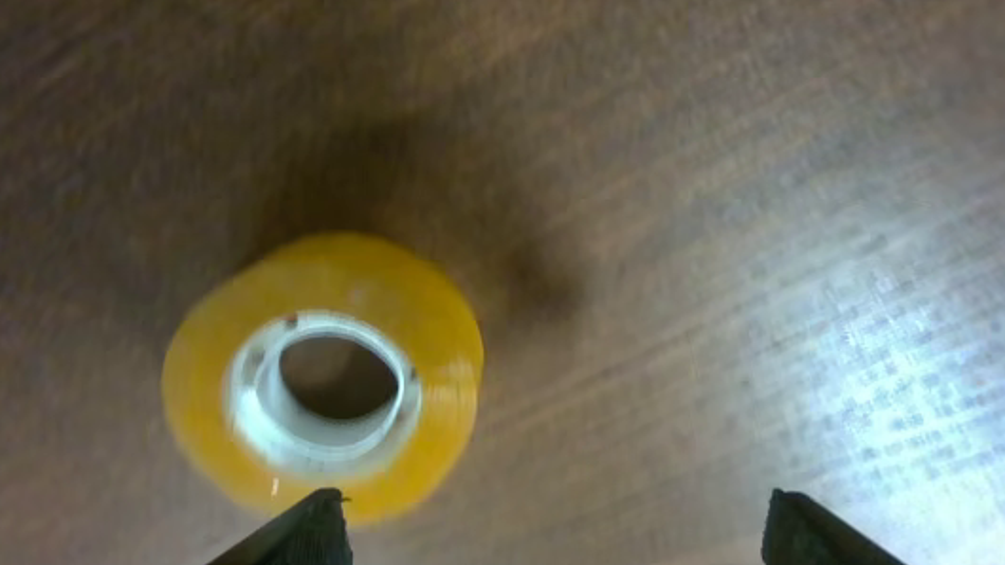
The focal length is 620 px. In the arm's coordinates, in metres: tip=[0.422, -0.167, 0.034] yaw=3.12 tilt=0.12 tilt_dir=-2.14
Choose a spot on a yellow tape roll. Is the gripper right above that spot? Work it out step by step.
Yellow tape roll: pixel (342, 287)
Spot straight below the gripper: (549, 391)
Offset right in the image ≈ -0.037 m
Offset up in the image ≈ 0.030 m
Image right, in the arm's axes = (cos(yaw), sin(yaw)) = (cos(3.12), sin(3.12)) = (-1.000, 0.022)
Image up, in the arm's axes = (-sin(yaw), cos(yaw)) = (-0.022, -1.000)
Move = offset right · image right + offset up · image up = -0.037 · (-1.000, 0.022) + 0.030 · (-0.022, -1.000) = (0.036, -0.031) m
New position = tip + move = (0.422, -0.167) + (0.036, -0.031) = (0.458, -0.198) m
Length of the move = √(0.036² + (-0.031)²) = 0.048 m
Lined up (within 0.02 m)? 0.048 ≥ 0.02, so no
